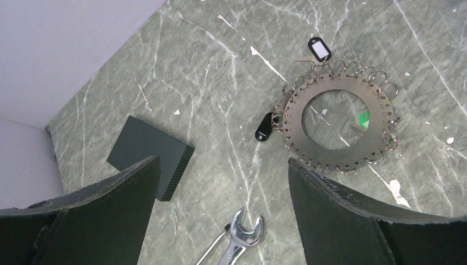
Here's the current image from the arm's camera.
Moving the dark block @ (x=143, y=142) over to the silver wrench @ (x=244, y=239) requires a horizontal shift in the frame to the right.
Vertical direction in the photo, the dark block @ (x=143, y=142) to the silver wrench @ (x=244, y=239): down.
